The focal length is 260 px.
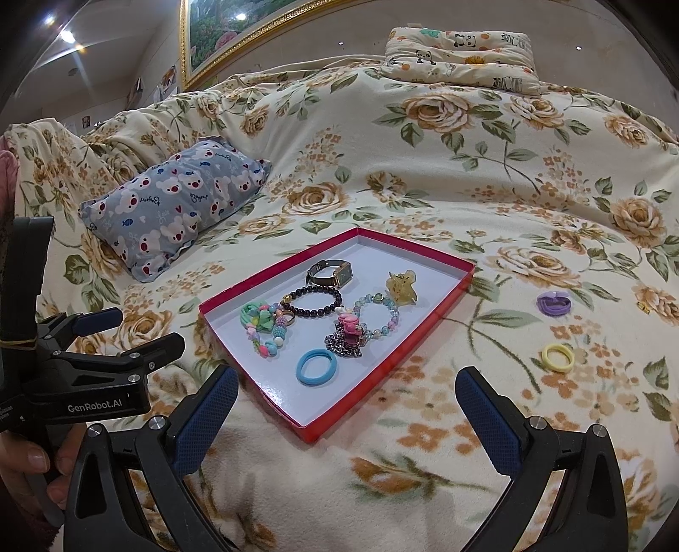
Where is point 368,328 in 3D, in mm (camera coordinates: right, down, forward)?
(24, 39, 270)

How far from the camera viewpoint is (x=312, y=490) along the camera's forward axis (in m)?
0.127

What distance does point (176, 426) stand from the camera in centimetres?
6.2

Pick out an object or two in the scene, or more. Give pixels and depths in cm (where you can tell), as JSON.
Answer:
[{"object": "white floor", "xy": [467, 337], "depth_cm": 23.9}, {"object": "grey bear-print pillow", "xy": [178, 204], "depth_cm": 55.0}, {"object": "black beaded bracelet", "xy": [316, 300]}, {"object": "bed", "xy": [425, 178], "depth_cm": 55.8}, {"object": "dark band", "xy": [332, 278]}, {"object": "pastel glass-bead bracelet", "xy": [378, 316]}]

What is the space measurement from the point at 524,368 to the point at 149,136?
1056mm

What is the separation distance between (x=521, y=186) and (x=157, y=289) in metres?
0.819

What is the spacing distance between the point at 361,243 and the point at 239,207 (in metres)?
0.502

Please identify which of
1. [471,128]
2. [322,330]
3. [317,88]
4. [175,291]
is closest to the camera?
[322,330]

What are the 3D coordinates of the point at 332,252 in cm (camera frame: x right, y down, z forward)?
(-2.0, -6.1, 41.0)

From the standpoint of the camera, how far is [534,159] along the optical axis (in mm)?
425

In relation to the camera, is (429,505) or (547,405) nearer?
(429,505)

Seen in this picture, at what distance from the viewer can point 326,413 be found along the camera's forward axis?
16.3 centimetres

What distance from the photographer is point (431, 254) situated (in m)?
0.356

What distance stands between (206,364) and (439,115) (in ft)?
2.235

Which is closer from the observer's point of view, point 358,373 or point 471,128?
point 358,373

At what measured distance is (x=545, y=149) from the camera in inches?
15.85

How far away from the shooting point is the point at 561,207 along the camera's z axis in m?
0.420

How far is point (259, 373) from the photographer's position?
22.8 cm
